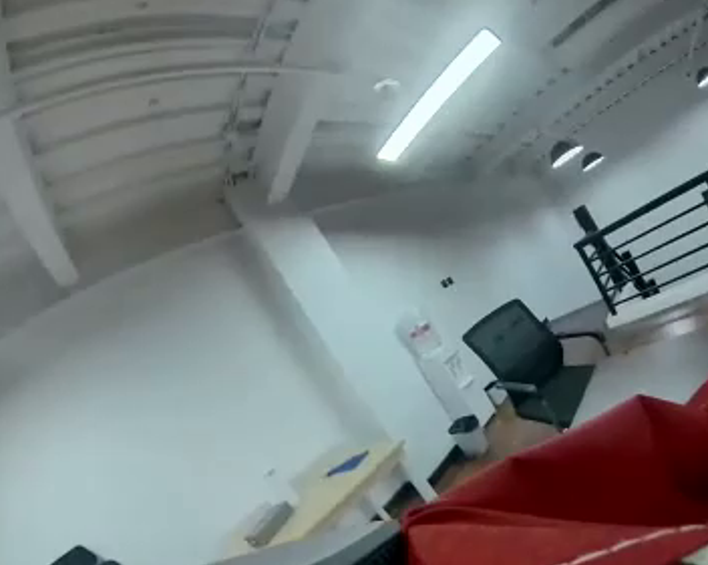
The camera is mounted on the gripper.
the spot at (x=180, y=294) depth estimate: 2.111 meters
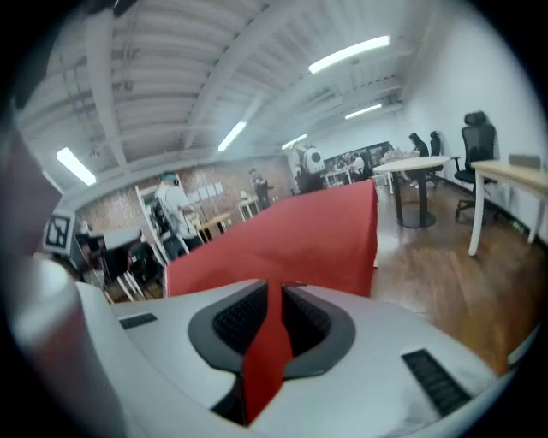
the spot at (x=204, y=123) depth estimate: 2.557 meters
